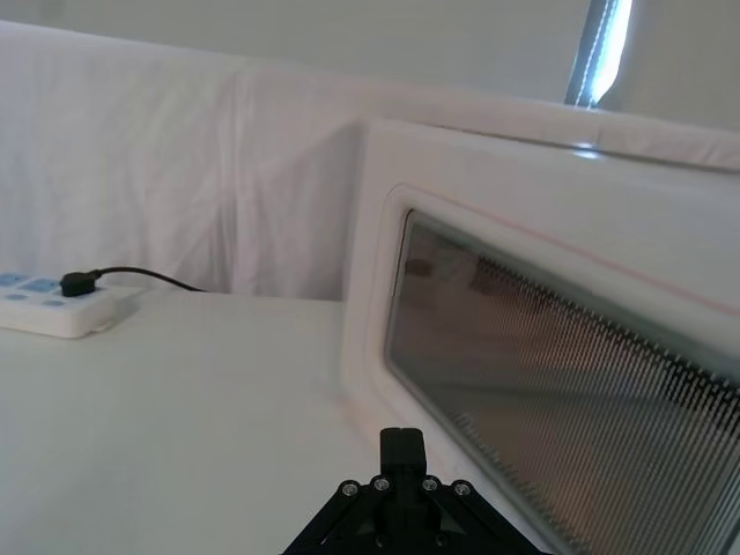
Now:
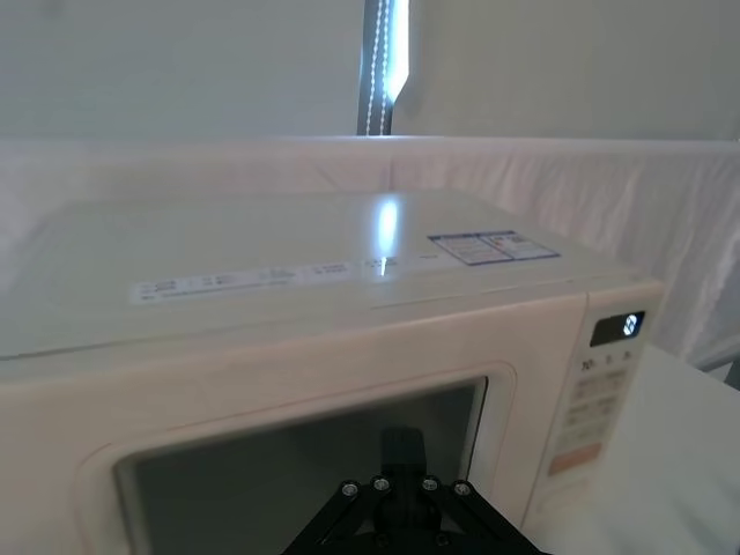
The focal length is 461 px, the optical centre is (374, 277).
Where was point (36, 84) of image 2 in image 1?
[336, 53]
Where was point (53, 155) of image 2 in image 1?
[362, 82]
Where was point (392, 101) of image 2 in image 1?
[596, 100]
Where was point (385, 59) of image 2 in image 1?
[599, 59]
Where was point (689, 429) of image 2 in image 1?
out of view
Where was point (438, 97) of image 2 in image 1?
[642, 100]
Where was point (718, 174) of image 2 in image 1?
out of view
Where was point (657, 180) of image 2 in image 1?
out of view
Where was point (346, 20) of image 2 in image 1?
[570, 25]
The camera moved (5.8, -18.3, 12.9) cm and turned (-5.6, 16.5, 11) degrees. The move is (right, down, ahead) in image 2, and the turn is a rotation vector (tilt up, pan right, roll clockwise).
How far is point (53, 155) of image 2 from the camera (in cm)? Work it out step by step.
Same point in image 1: (362, 82)
Lens distortion: small
Without the rotation = (362, 82) rotated by (5.6, -16.5, -11) degrees = (174, 32)
Shift in y = 32 − 155 = -123 px
Pixels from centre = 32 − 277 = -245 px
Depth = (focal length × move down − pixels from centre × move ahead) ÷ shift = (461 × (-18.3) − (-245) × 12.9) ÷ (-123) = (-8436.3 − (-3160.5)) ÷ (-123) = -5275.8 ÷ (-123) = 42.9 cm
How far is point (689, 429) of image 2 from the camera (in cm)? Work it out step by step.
Same point in image 1: out of view, so can't triangulate
Estimated depth ≈ 56.9 cm
